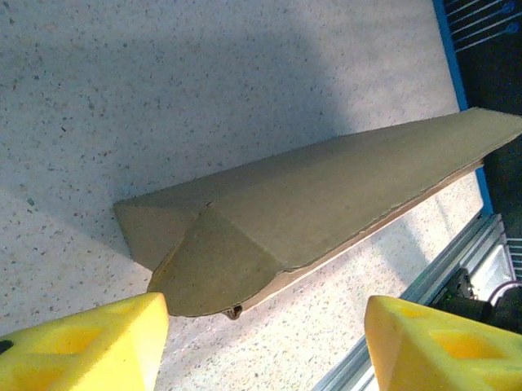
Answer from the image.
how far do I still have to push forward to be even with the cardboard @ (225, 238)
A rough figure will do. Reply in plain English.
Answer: The approach depth from the fingertips to the cardboard @ (225, 238) is about 0.04 m.
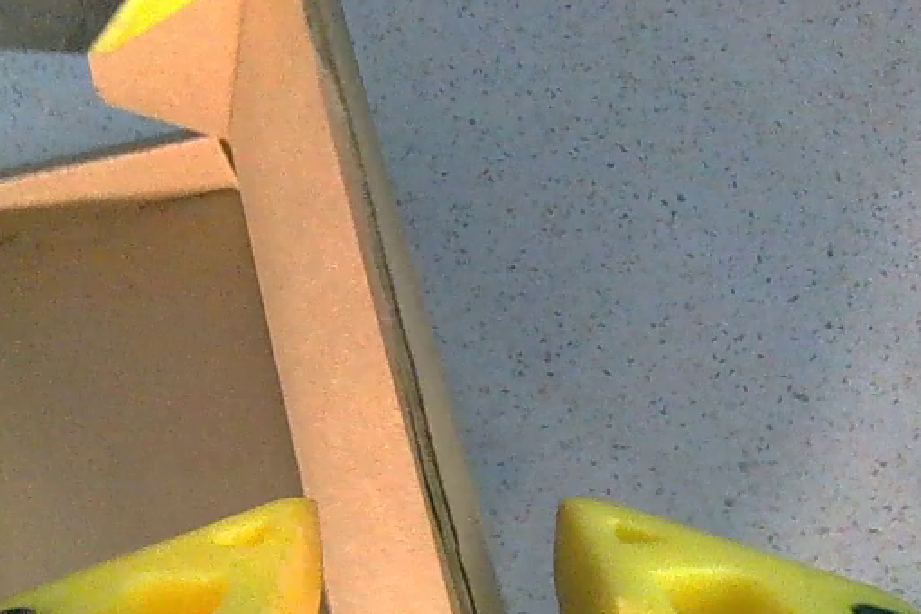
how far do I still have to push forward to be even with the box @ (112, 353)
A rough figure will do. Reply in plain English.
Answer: The approach depth from the fingertips to the box @ (112, 353) is about 0.19 m.
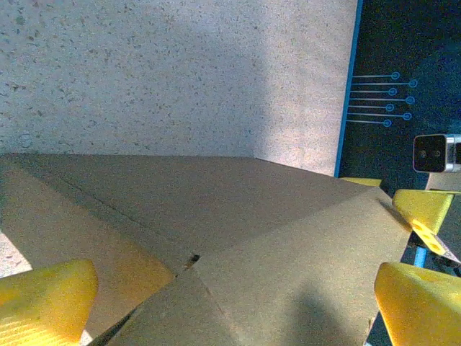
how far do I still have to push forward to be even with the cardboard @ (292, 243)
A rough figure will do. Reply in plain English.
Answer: The approach depth from the fingertips to the cardboard @ (292, 243) is about 0.03 m.
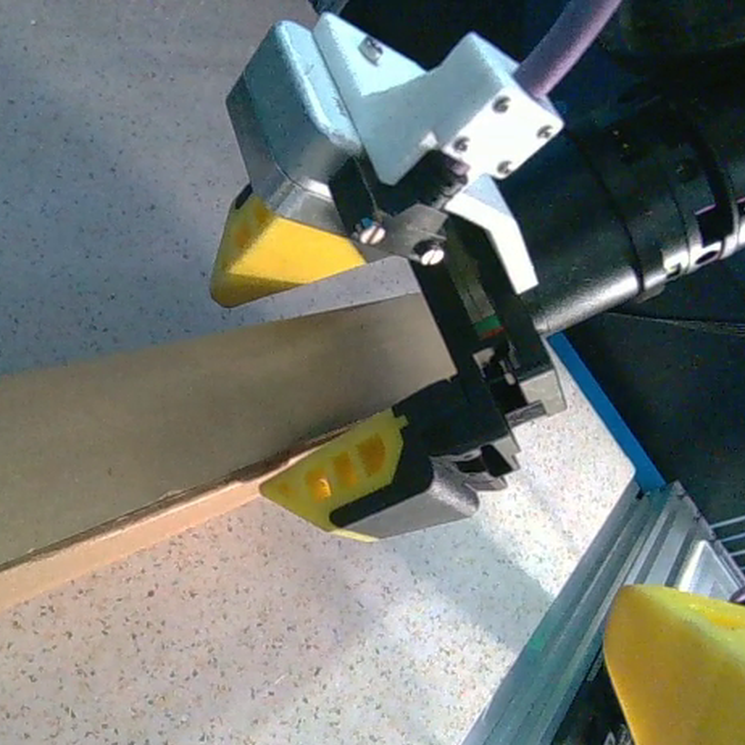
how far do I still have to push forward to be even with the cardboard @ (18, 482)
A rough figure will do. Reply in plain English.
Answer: The approach depth from the fingertips to the cardboard @ (18, 482) is about 0.06 m.
